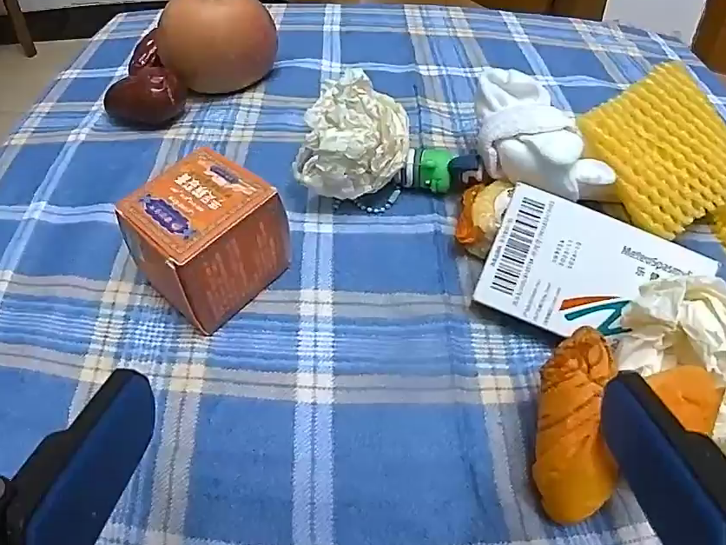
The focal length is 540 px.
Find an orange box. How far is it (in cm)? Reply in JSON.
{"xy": [206, 229], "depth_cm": 17.6}
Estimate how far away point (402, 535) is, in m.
0.145
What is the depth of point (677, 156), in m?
0.235
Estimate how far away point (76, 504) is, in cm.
6.9
